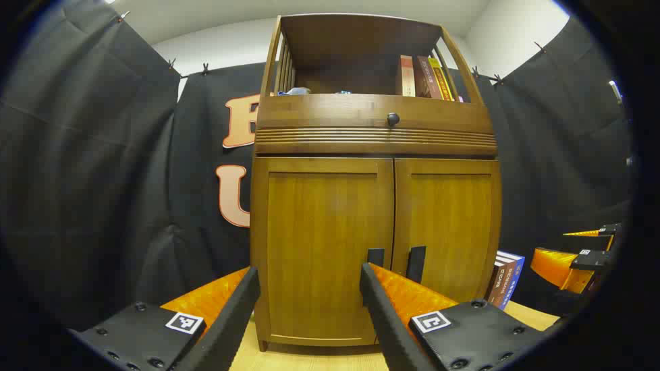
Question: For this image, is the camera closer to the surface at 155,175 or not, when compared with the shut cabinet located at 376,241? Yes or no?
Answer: no

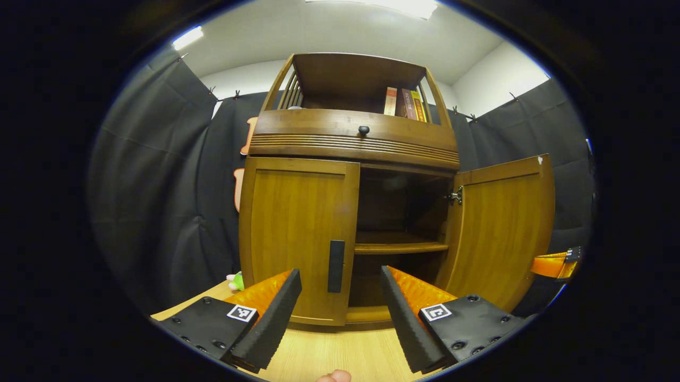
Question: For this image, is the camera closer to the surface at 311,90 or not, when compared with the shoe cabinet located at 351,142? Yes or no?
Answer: no

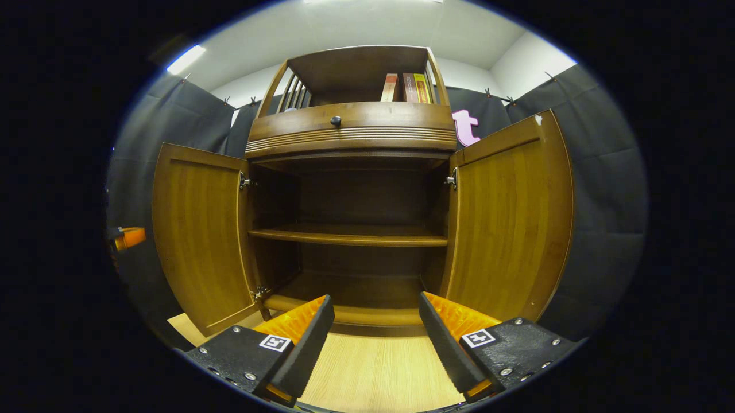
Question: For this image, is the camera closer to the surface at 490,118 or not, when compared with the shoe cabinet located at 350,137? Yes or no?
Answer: no

